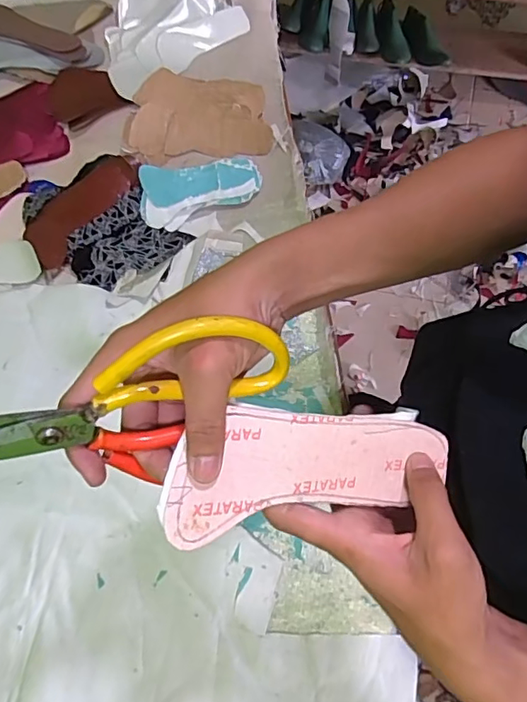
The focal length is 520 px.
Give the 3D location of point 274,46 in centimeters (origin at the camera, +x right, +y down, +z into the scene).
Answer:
(2.0, -52.5, 85.1)

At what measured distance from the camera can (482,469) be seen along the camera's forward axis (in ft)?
1.158

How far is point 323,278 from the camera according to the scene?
0.319 metres

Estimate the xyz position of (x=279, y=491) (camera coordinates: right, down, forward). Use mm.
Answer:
(10, 78, 300)

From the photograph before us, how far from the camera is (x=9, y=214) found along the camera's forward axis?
781 mm

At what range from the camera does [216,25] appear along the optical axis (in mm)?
831

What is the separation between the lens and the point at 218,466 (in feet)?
0.950

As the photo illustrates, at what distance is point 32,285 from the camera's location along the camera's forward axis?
29.86 inches

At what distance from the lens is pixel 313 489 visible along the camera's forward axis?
304mm

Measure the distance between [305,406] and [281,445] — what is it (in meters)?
0.396

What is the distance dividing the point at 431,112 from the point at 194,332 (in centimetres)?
167.2

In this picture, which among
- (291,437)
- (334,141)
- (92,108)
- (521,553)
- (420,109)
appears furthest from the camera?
(420,109)

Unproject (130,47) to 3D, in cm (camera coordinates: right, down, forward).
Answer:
(-21.7, -50.2, 83.6)

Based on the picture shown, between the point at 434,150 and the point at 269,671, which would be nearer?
the point at 269,671

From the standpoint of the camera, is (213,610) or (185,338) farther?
(213,610)

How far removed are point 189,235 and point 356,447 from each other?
0.544 meters

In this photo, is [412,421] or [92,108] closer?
[412,421]

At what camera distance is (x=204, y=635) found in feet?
2.092

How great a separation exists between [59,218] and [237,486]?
59.3cm

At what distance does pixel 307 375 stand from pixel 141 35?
62.7cm

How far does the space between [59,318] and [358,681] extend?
582mm

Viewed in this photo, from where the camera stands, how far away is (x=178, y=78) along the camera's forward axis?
770mm

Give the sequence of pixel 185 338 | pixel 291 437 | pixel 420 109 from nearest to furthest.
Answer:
pixel 185 338
pixel 291 437
pixel 420 109
